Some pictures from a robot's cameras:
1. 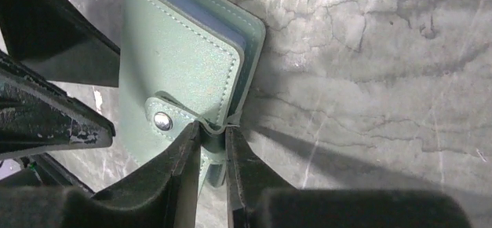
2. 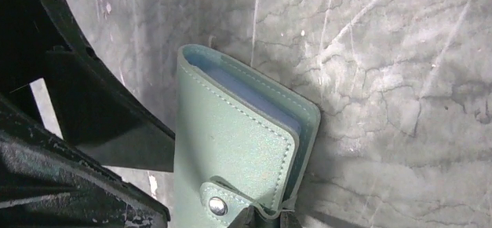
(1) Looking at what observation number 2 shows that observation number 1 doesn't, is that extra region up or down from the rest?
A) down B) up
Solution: B) up
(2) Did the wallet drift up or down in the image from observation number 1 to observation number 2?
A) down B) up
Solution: A) down
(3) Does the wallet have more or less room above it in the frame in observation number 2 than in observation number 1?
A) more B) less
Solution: A) more
